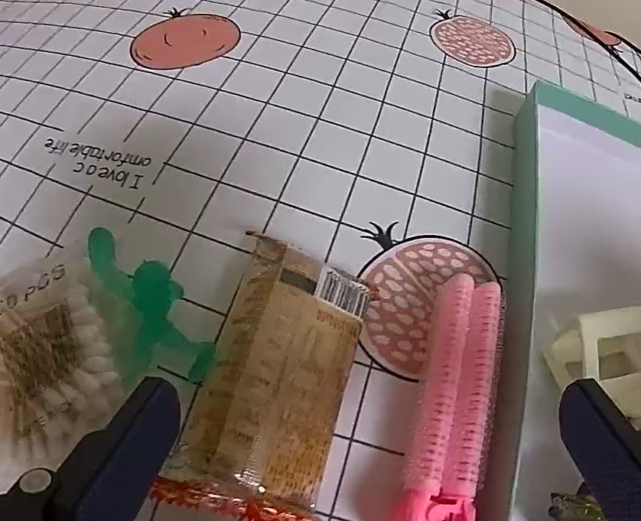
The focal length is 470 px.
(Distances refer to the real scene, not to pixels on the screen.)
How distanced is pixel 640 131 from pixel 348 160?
0.18 meters

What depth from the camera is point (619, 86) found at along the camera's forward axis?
0.989ft

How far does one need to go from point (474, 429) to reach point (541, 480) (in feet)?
0.15

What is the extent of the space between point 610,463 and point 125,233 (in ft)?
0.63

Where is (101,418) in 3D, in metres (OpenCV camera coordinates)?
(-0.067, 0.048, 0.126)

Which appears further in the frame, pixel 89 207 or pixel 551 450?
pixel 89 207

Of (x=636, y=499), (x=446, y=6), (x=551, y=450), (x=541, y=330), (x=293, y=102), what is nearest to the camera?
(x=636, y=499)

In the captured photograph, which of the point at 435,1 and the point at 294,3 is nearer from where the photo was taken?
the point at 294,3

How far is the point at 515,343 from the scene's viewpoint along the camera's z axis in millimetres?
164

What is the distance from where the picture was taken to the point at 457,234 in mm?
210

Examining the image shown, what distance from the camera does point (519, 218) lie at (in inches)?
7.98

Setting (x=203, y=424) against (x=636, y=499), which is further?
(x=203, y=424)

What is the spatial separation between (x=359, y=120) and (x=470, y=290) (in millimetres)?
117

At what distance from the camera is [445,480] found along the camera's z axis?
13.4 cm

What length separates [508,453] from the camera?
13.7 cm

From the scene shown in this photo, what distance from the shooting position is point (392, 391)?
0.17 meters

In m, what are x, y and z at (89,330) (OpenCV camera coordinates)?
(-0.076, 0.023, 0.139)

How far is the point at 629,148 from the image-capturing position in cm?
24.1

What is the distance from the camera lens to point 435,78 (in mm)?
268

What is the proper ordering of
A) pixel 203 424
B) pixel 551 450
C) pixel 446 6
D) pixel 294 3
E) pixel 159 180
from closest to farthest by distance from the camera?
1. pixel 203 424
2. pixel 551 450
3. pixel 159 180
4. pixel 294 3
5. pixel 446 6

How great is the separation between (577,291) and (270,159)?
16.0 centimetres

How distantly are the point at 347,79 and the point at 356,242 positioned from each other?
11.2 cm

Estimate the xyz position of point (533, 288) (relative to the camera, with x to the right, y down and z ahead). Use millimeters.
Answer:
(79, 11, 161)
